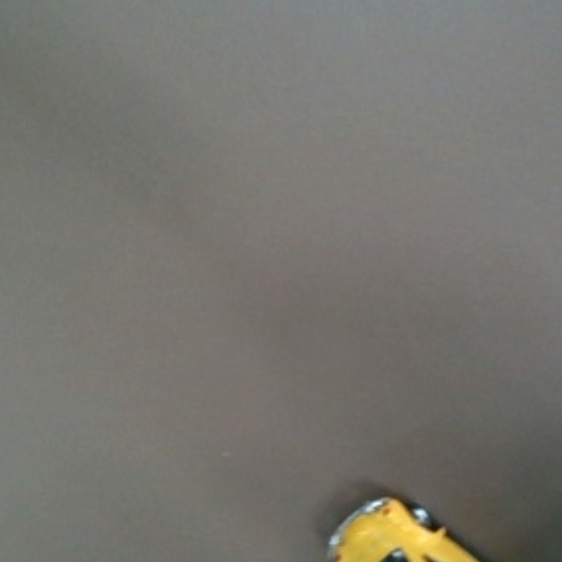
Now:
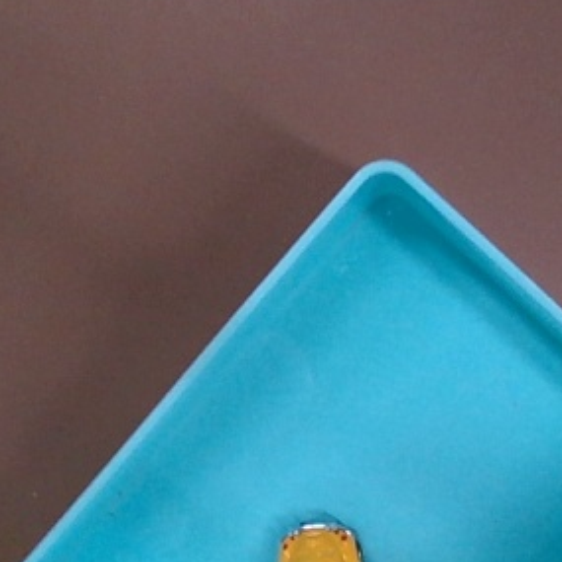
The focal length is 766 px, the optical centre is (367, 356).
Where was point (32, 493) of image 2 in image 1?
out of view
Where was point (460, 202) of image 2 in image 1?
out of view
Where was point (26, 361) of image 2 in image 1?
out of view
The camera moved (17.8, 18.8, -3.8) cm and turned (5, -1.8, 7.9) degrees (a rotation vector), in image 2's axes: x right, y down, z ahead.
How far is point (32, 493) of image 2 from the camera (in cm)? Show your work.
In image 1: out of view, so can't triangulate
Estimated depth ≈ 42.3 cm
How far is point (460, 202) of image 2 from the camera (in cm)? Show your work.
In image 1: out of view, so can't triangulate
Estimated depth ≈ 37.6 cm
